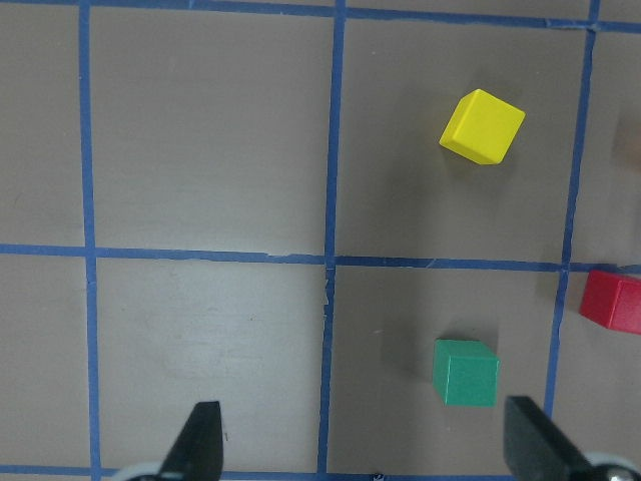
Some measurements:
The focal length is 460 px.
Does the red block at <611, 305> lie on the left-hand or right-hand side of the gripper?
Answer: right
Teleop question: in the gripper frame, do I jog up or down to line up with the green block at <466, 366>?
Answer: down
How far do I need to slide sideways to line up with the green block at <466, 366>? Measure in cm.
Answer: right: 12.1
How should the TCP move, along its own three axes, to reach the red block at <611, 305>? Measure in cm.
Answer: right: 25.9 / down: 3.4 / forward: 27.9
